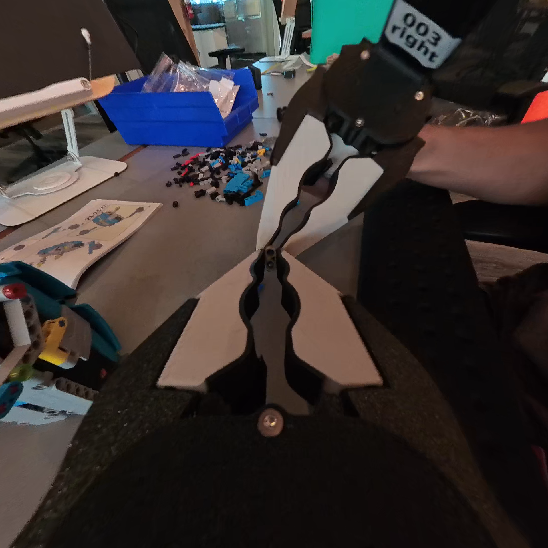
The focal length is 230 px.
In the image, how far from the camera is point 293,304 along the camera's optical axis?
0.341ft

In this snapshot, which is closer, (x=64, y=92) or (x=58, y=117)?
(x=64, y=92)

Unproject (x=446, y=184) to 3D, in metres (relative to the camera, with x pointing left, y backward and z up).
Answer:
(-0.201, -0.268, 0.104)

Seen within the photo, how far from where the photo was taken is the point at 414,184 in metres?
0.309

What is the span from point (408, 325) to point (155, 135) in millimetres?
617

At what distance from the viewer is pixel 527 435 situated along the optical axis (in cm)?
13.0

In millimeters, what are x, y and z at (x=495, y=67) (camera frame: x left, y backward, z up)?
(-862, -893, 802)

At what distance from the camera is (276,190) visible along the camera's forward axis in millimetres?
152

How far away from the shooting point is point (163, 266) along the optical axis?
27.2 centimetres

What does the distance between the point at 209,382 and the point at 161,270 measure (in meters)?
0.236

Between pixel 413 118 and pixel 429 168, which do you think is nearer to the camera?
pixel 413 118

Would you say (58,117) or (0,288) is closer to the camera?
(0,288)

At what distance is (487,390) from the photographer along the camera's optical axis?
0.477 feet

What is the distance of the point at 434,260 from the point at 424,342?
92 mm

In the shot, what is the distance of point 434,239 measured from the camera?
0.238 meters

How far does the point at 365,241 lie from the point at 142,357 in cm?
24.2

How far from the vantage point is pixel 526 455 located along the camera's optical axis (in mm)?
124
